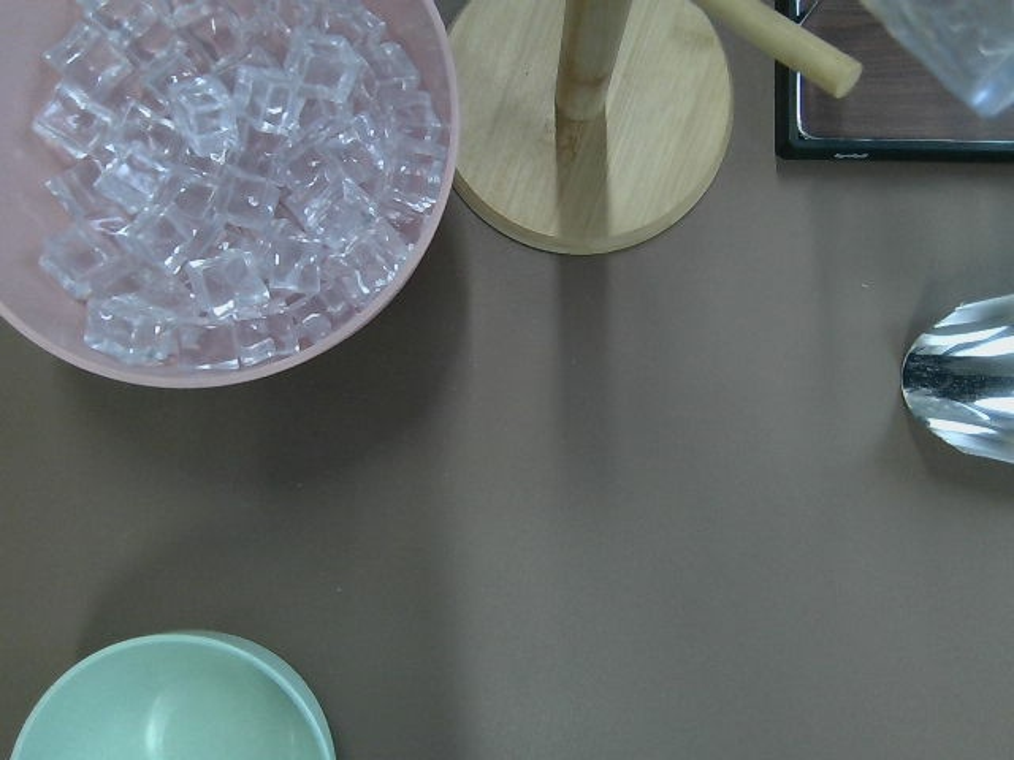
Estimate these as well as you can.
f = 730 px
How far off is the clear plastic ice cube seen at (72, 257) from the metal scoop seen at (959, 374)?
The estimated distance from the clear plastic ice cube seen at (72, 257) to the metal scoop seen at (959, 374) is 40.2 cm.
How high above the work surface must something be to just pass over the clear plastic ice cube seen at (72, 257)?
The top of the clear plastic ice cube seen at (72, 257) is 6.8 cm above the work surface.
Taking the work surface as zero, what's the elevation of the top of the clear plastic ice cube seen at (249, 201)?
The top of the clear plastic ice cube seen at (249, 201) is 4.5 cm above the work surface.
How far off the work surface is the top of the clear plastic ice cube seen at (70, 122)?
Measured up from the work surface, the highest point of the clear plastic ice cube seen at (70, 122) is at 5.6 cm.
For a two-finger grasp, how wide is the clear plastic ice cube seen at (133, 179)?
Side to side, the width of the clear plastic ice cube seen at (133, 179) is about 2.5 cm.
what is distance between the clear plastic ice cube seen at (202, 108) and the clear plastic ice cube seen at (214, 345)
distance from the clear plastic ice cube seen at (202, 108) to the clear plastic ice cube seen at (214, 345) is roughly 10.6 cm
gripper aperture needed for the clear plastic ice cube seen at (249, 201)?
Width-wise, the clear plastic ice cube seen at (249, 201) comes in at 2.2 cm.
